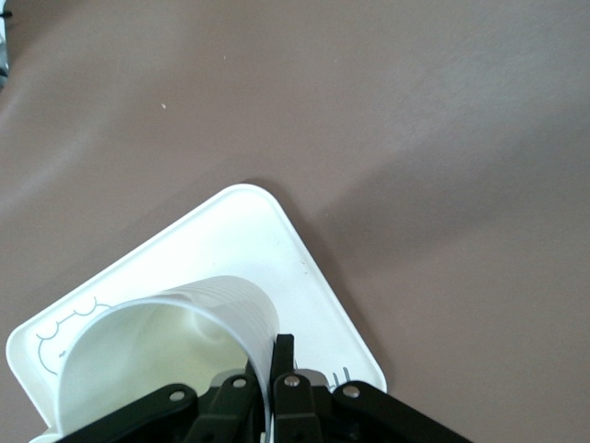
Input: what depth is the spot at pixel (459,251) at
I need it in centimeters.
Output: Roughly 27.3 cm from the viewpoint.
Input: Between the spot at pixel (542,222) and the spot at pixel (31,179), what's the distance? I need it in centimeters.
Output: Straight line: 43.4 cm.
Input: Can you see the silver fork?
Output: No
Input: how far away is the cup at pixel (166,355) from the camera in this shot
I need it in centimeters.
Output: Somewhere near 18.4 cm.
